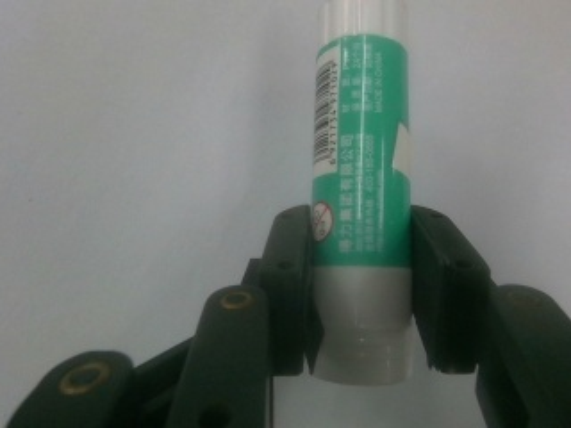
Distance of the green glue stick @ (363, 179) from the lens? The depth is 3.1in.
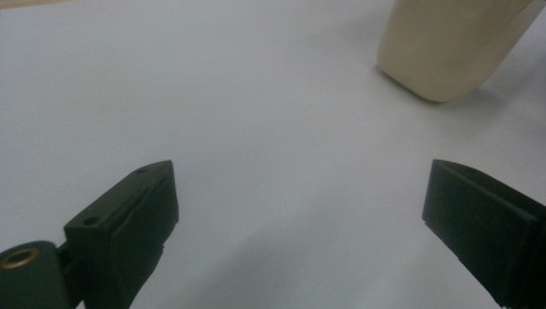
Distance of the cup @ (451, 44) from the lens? The depth is 7.6in.
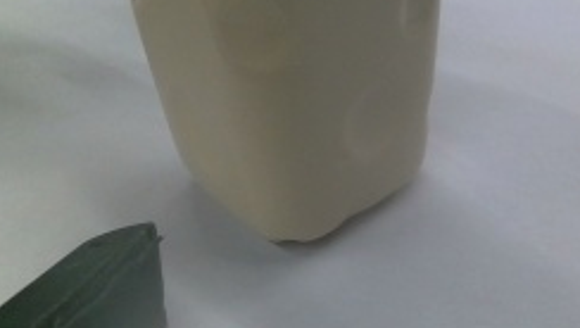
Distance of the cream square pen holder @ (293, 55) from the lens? The depth is 5.4in.
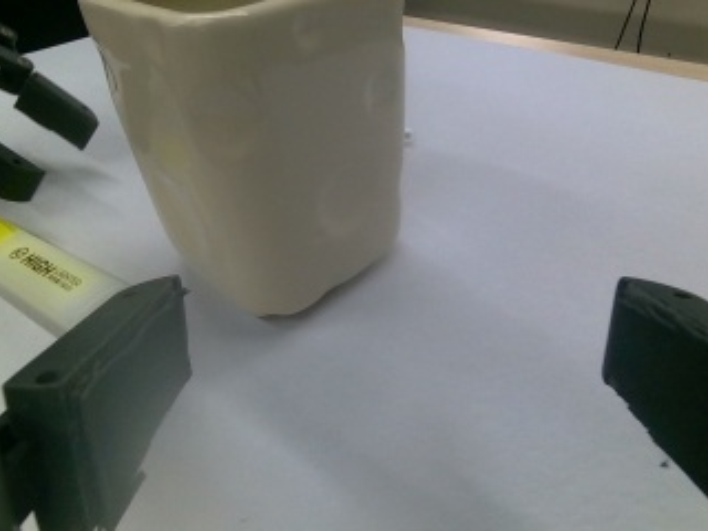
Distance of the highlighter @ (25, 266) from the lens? The depth is 7.7in.
